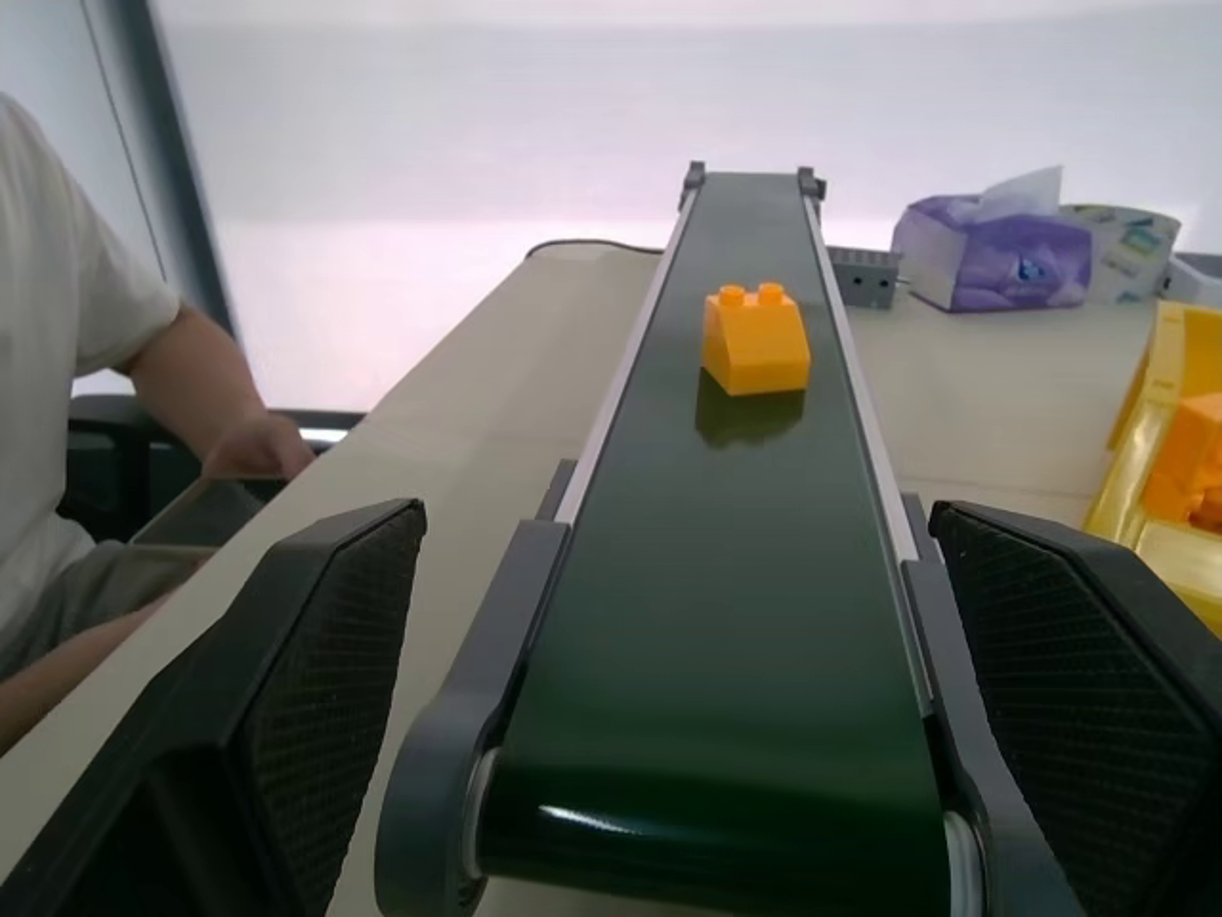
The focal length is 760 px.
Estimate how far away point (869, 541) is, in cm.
18.6
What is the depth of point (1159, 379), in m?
0.27
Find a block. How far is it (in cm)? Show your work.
Pixel: (757, 352)
Opposite edges: (703, 339), (806, 339)
Apparent span = 806 - 703 = 103 px
Physical span ≈ 3.7 cm
Depth = focal length * physical span / apparent span = 760 * 3.7 / 103 = 27.3 cm
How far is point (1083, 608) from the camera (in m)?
0.07
